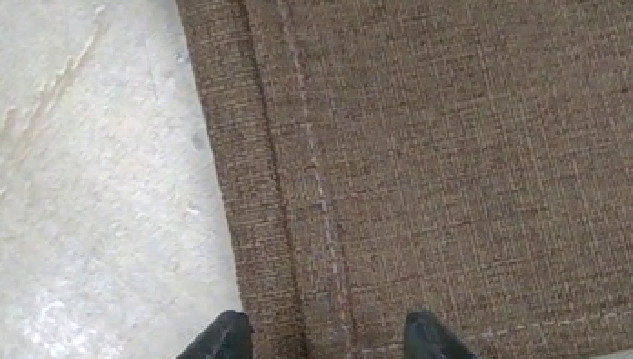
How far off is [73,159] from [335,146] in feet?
0.22

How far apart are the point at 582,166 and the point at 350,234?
0.171 ft

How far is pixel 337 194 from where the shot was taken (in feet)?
0.56

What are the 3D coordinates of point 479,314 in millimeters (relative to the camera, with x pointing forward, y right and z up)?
(168, 35, -29)

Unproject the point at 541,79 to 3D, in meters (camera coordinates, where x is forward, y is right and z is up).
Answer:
(0.173, 0.049, 0.021)

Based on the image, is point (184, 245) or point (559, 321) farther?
point (184, 245)

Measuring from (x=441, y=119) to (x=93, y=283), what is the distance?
91 mm

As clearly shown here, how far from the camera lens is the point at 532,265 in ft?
0.55

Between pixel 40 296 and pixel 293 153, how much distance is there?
0.242ft

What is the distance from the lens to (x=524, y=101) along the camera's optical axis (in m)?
0.17

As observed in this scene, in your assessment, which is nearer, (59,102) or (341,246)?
(341,246)

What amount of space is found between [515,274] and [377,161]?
38mm

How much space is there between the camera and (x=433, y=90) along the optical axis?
174mm

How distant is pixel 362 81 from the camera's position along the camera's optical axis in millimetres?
174

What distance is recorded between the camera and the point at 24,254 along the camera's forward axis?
0.19m

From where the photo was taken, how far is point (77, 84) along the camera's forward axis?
19.4 cm

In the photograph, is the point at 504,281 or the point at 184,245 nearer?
the point at 504,281

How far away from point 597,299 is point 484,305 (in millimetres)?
24

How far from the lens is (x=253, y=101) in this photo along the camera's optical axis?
0.17 metres

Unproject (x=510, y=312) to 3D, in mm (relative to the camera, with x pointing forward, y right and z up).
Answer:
(167, 42, -29)

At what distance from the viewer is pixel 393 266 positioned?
0.558 feet
